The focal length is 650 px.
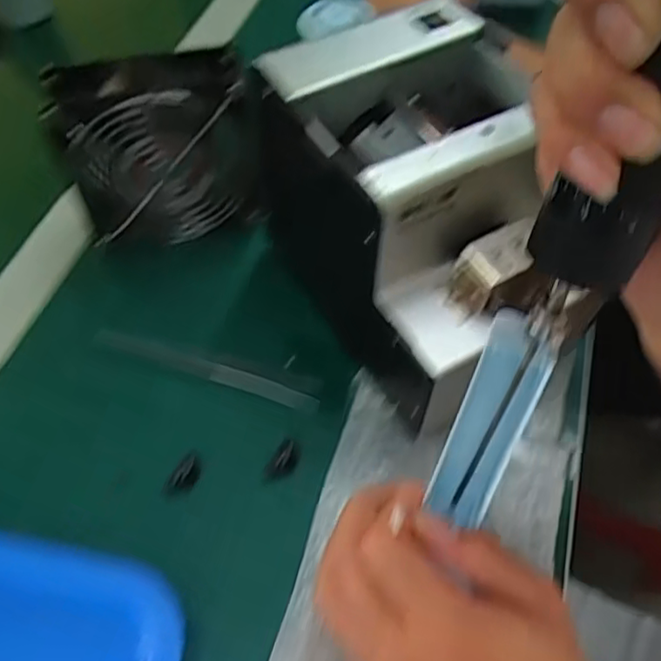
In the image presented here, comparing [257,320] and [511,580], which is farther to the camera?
[257,320]

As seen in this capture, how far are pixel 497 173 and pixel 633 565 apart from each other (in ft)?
3.036

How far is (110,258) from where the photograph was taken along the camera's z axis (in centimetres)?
45.7

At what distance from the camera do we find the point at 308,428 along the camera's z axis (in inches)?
14.80

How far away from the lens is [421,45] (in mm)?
356

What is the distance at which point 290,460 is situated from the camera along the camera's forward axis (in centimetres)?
36.5

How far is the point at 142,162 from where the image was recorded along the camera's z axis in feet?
1.355

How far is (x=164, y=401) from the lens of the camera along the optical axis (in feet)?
1.273

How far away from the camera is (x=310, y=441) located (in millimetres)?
372

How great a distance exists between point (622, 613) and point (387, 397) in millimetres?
277

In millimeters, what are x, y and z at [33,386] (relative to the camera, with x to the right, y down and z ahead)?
(-170, 32, 374)

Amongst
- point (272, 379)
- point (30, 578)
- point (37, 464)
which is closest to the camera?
point (30, 578)

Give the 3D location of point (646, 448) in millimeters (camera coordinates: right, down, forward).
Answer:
(497, 186, 1025)

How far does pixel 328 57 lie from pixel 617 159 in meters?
0.245

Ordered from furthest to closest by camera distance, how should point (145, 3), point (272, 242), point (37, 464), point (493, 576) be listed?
point (145, 3) → point (272, 242) → point (37, 464) → point (493, 576)

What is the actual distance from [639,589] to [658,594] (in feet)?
0.095

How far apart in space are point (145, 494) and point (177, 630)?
0.271 feet

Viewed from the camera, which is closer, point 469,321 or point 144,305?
point 469,321

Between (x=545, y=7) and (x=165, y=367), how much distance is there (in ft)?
1.688

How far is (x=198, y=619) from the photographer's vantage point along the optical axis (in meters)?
0.327

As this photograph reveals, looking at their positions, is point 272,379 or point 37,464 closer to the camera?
point 37,464

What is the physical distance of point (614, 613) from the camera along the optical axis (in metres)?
0.495

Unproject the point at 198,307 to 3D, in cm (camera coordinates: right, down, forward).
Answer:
(-9.7, -1.7, 48.2)
